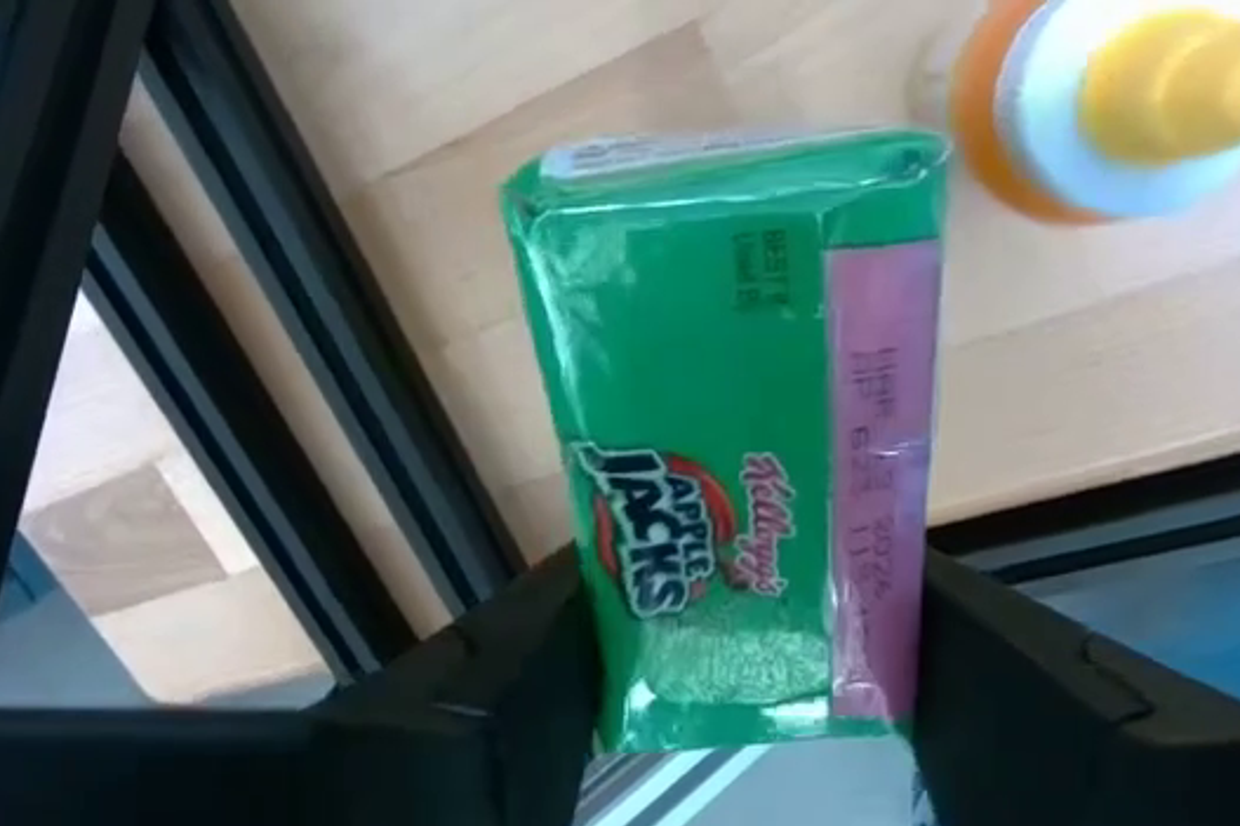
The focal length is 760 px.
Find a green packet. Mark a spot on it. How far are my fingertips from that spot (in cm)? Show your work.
Where the fingertips would meet: at (741, 564), depth ≈ 11.0 cm
Green packet: at (728, 255), depth ≈ 6.9 cm
Forward = object depth - fingertip depth = 6.9 - 11.0 = -4.1 cm
Right of the fingertips ≈ -0.5 cm
Down from the fingertips ≈ -3.5 cm
Distance = √(forward² + right² + down²) = √((-4.1)² + (-0.5)² + (-3.5)²) = 5.4 cm
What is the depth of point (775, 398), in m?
0.074
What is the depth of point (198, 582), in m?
0.277
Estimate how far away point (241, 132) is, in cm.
18.6
